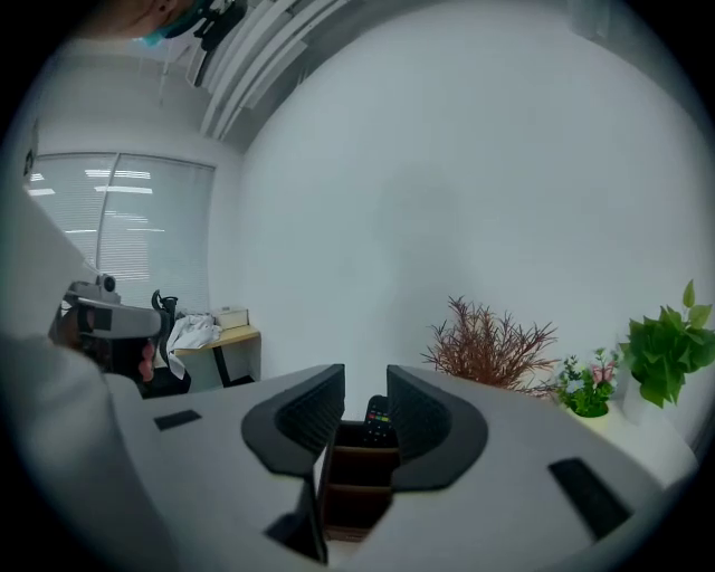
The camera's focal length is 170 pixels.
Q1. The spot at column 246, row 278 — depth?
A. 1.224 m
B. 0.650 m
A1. A

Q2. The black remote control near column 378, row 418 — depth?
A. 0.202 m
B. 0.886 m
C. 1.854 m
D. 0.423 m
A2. A

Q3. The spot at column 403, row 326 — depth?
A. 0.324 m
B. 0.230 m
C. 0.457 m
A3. C

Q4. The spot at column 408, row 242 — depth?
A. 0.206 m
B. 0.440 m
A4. B

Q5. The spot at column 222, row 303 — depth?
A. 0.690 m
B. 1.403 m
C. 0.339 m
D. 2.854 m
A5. B

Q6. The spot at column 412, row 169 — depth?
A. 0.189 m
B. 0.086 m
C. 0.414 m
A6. C

